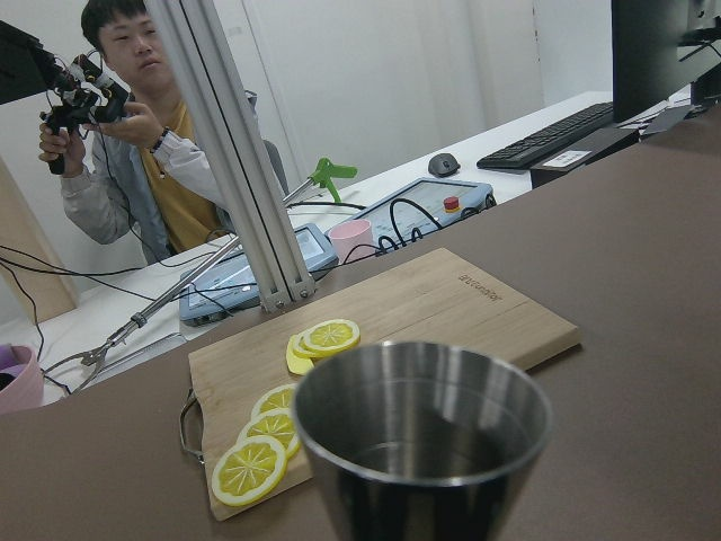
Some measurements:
Operator: Distance, pixel (245, 291) to pixel (134, 300)?
A. 0.332 meters
B. 1.580 meters
C. 0.559 meters
D. 0.940 meters
Robot: A.
Operator: What's the length of the vector from pixel (213, 132) to pixel (540, 309)?
A. 0.173 meters
B. 0.079 meters
C. 0.377 meters
Robot: C.
Operator: Of pixel (49, 438) and pixel (134, 300), which is a longer way from the camera?
A. pixel (134, 300)
B. pixel (49, 438)
Robot: A.
Operator: Depth estimate for pixel (42, 322), please.
A. 2.056 meters
B. 1.117 meters
Robot: B.
